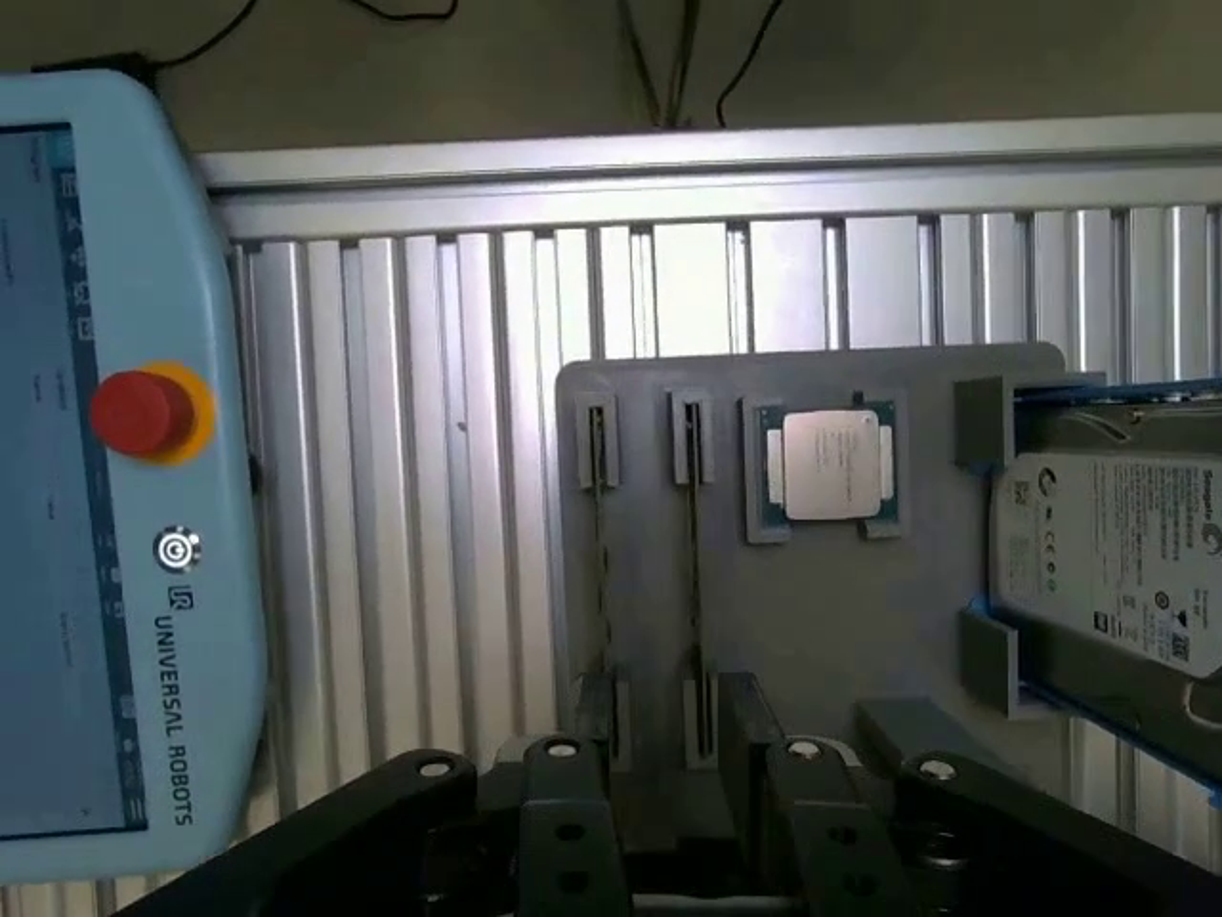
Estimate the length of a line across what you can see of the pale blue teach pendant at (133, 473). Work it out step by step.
Physical size ≈ 29.0 cm
Edges: (133, 81), (133, 874)
Size in pixels = 874 - 81 = 793 px
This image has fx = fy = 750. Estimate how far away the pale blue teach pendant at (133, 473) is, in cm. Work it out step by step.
Depth = focal length · physical size / size in pixels = 750 · 29.0 / 793 = 27.4 cm
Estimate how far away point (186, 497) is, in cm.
27.0
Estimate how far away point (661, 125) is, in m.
1.152
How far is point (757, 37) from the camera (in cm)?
113.1
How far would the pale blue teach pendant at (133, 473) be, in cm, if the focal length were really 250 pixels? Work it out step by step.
Depth = focal length · physical size / size in pixels = 250 · 29.0 / 793 = 9.1 cm
